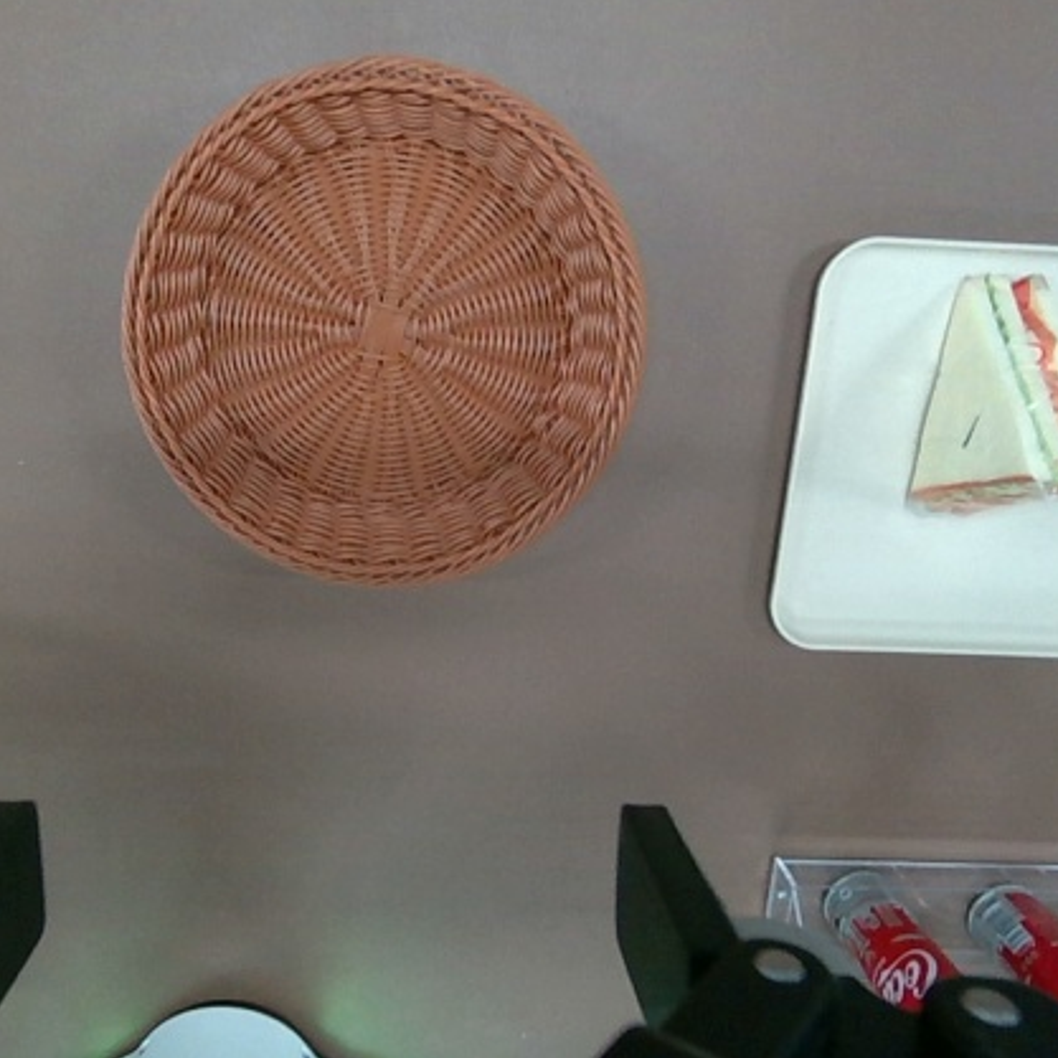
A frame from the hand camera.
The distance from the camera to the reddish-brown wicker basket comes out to 0.587 m.
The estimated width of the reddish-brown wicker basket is 0.288 m.
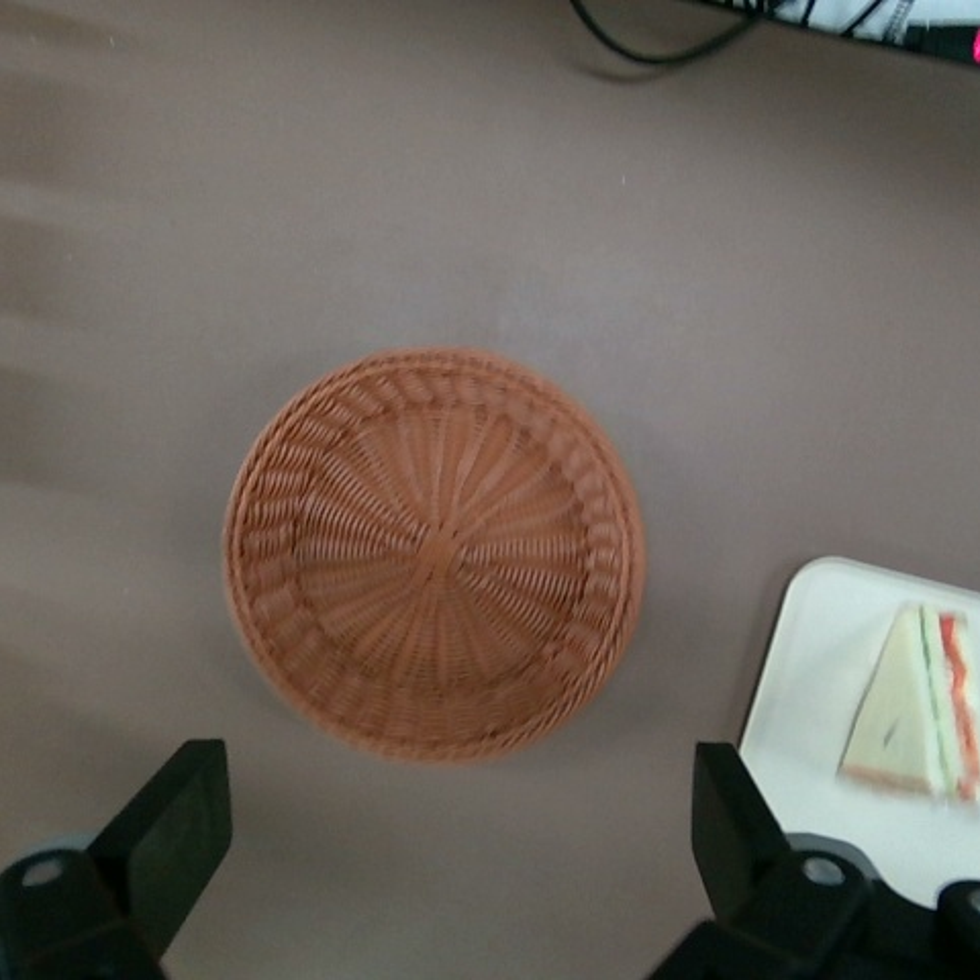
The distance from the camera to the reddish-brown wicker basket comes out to 0.587 m.
